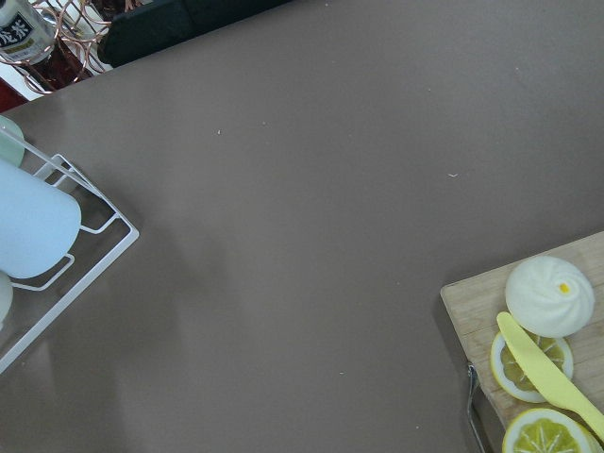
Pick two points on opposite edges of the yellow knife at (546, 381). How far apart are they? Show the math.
Actual size ≈ 2.1 cm
Opposite edges: (538, 390), (559, 370)
Size in pixels = sqrt((559 - 538)^2 + (390 - 370)^2) = 29 px
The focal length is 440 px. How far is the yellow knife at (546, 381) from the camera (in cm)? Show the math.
Distance from the camera = focal length * actual size / size in pixels = 440 * 2.1 / 29 = 31.9 cm
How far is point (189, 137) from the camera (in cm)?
45.0
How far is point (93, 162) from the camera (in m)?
0.456
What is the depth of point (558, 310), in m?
0.301
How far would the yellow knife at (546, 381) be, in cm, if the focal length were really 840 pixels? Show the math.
Distance from the camera = focal length * actual size / size in pixels = 840 * 2.1 / 29 = 60.8 cm
